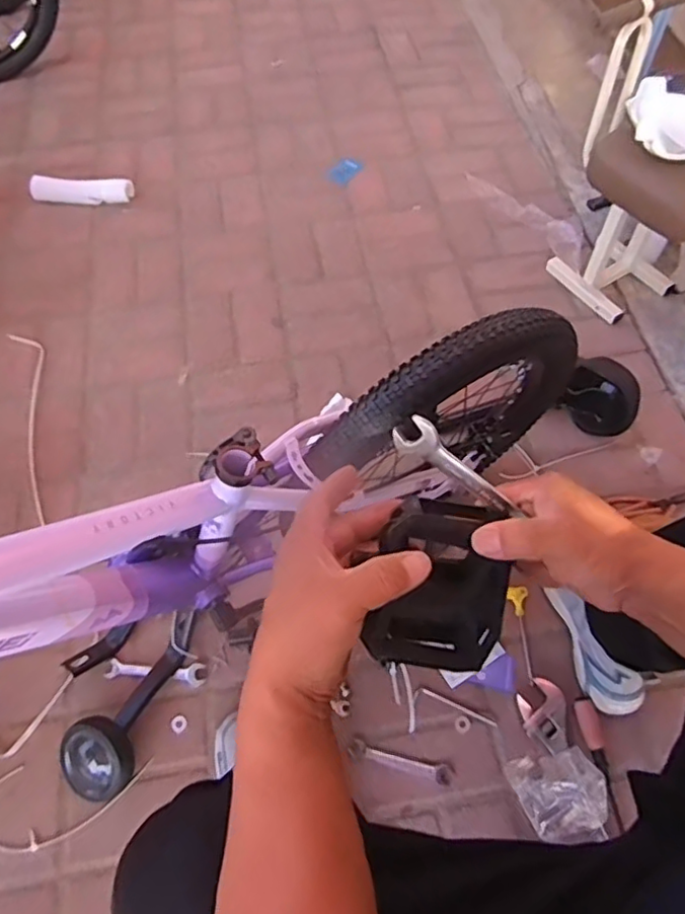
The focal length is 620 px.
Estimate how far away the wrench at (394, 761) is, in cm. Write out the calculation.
Edges: (348, 747), (452, 777)
True size across the view ≈ 15.4 cm
Size in the image = √((452 − 348)² + (777 − 747)²) = 108 px
Depth = focal length × true size / size in the image = 620 × 15.4 / 108 = 88.4 cm
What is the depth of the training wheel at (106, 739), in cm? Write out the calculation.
Edges: (182, 611), (92, 802)
True size across the view ≈ 30.0 cm
Size in the image = √((182 − 92)² + (802 − 611)²) = 211 px
Depth = focal length × true size / size in the image = 620 × 30.0 / 211 = 88.2 cm
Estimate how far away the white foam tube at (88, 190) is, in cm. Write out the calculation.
Edges: (29, 188), (135, 194)
True size across the view ≈ 25.0 cm
Size in the image = √((135 − 29)² + (194 − 188)²) = 106 px
Depth = focal length × true size / size in the image = 620 × 25.0 / 106 = 146.2 cm
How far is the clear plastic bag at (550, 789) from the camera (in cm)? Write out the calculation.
Edges: (508, 784), (606, 784)
True size across the view ≈ 12.7 cm
Size in the image = 606 − 508 = 98 px
Depth = focal length × true size / size in the image = 620 × 12.7 / 98 = 80.3 cm
